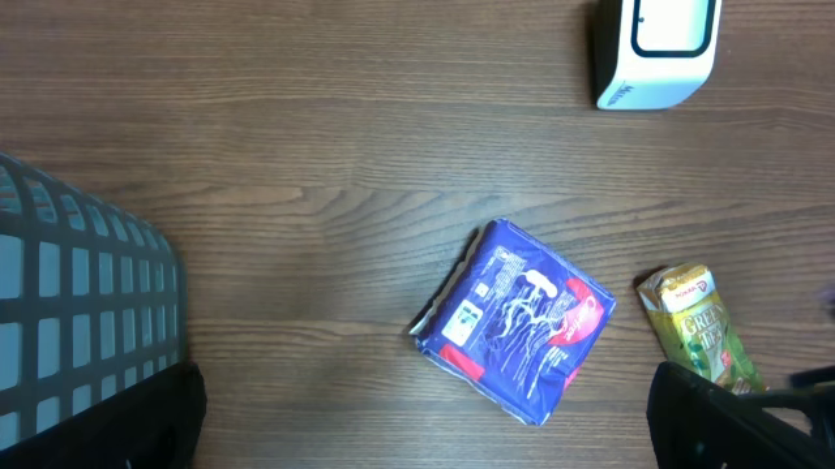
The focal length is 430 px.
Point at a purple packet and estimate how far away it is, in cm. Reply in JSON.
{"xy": [509, 327], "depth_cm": 33.7}
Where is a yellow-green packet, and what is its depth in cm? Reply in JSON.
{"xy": [680, 297], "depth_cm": 36.8}
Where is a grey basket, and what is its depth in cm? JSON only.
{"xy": [91, 267], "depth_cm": 23.1}
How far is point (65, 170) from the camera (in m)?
0.390
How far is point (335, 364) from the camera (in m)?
0.386
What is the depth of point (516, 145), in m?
0.419
